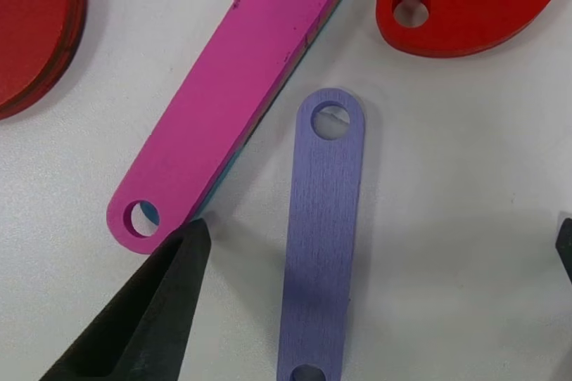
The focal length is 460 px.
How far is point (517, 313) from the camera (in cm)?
13.1
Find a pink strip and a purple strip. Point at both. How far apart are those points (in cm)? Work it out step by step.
Pink strip: pixel (212, 119), depth ≈ 11.8 cm
Purple strip: pixel (321, 247), depth ≈ 12.2 cm
Offset across the image ≈ 4.4 cm
Depth offset = 12.2 - 11.8 = 0.4 cm
Straight-line distance = sqrt(offset across the image^2 + depth offset^2) = sqrt(4.4^2 + 0.4^2) = 4.4 cm
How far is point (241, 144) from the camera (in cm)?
12.5
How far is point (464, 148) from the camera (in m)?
0.126
